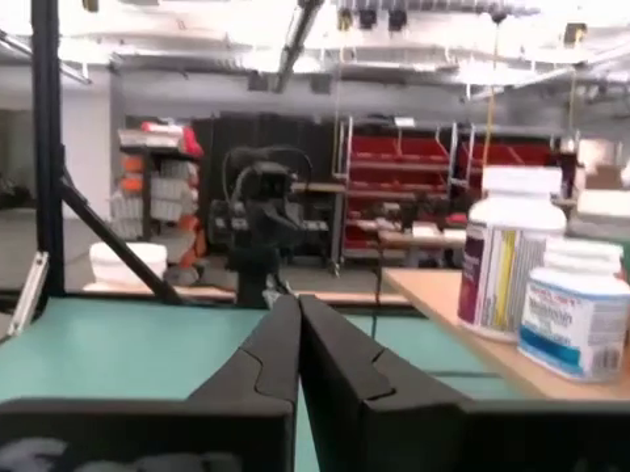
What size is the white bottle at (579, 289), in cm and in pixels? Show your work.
True span ≈ 8.4 cm
Edge pixels: (566, 376), (587, 240)
Span in pixels = √((587 - 566)² + (376 - 240)²) = 138 px
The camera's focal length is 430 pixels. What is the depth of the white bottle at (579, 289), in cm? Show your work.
Depth = focal length × true span / span in pixels = 430 × 8.4 / 138 = 26.2 cm
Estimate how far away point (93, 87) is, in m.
4.822
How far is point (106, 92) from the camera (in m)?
4.835
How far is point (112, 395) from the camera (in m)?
0.488
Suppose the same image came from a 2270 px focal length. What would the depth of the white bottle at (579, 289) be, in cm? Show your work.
Depth = focal length × true span / span in pixels = 2270 × 8.4 / 138 = 138.2 cm
